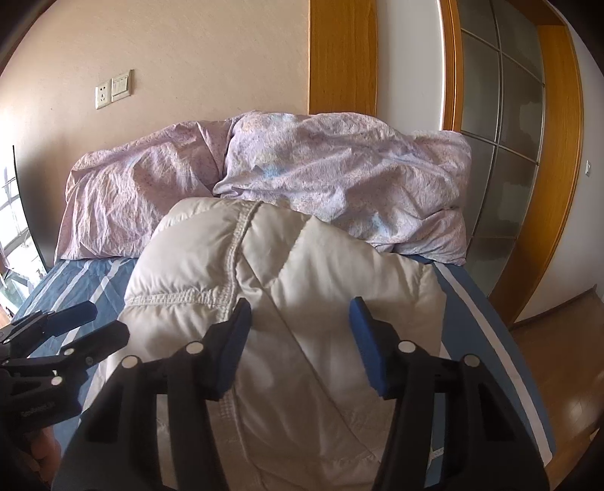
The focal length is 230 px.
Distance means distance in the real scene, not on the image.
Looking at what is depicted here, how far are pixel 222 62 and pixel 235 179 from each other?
12.68 inches

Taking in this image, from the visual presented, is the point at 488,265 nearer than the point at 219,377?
No

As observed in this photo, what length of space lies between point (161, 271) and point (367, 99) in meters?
0.538

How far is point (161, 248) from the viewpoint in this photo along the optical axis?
0.163 m

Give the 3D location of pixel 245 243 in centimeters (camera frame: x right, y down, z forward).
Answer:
(-3.6, -0.2, 14.8)

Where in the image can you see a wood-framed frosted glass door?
(498, 132)

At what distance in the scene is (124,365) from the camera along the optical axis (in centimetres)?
5.7

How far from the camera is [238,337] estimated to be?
0.094m

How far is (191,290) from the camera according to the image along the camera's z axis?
0.453ft

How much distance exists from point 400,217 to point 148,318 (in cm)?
45.6

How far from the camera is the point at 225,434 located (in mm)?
90

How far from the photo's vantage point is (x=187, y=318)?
4.94 inches

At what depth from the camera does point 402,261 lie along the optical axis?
140 millimetres

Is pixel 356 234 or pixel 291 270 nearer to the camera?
pixel 291 270

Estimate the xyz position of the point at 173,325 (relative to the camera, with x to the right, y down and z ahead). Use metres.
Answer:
(-0.080, 0.050, 0.123)

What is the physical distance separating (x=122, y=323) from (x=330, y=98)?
55.0 centimetres

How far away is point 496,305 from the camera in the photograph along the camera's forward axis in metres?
1.080

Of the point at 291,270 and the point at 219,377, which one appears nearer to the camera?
the point at 219,377
